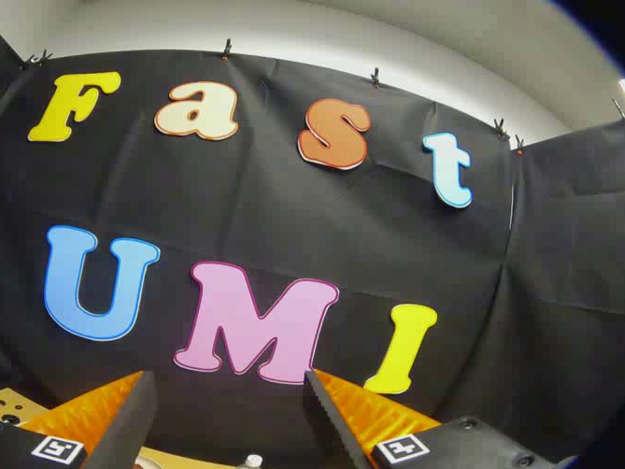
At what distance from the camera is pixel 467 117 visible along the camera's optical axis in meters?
1.016

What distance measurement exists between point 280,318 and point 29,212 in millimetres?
818

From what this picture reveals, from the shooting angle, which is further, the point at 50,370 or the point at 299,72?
the point at 299,72

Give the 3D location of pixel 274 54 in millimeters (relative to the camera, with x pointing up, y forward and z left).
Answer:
(768, 952, 92)

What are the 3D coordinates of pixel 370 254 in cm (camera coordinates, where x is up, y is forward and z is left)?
(-5.9, 80.4, -15.6)

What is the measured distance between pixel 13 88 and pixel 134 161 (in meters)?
0.840

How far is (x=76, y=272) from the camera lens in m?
0.618

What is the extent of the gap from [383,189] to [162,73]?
0.816 m

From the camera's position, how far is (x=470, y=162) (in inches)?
37.95

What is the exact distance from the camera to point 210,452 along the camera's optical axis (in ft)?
1.978

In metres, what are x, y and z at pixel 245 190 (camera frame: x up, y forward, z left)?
(0.131, 0.762, 0.168)

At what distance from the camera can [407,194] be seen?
0.868 meters

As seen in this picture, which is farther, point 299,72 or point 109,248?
point 299,72

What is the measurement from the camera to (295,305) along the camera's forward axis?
0.731m

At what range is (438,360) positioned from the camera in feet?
2.651

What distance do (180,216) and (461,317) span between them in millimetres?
884

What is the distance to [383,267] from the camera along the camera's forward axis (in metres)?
0.806

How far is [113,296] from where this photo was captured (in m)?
0.633

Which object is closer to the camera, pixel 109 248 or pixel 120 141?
pixel 109 248

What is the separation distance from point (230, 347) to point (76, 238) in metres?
0.528

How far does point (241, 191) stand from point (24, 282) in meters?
0.713
